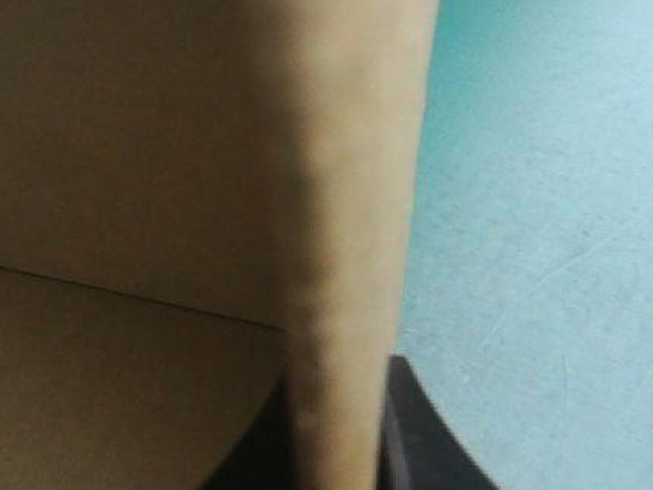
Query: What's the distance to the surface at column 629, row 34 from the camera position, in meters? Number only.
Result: 0.34
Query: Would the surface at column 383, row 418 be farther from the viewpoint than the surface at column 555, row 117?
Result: no
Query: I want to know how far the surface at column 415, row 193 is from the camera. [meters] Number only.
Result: 0.30
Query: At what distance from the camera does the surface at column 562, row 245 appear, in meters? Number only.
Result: 0.28
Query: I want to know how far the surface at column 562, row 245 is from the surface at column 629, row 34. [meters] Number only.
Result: 0.12
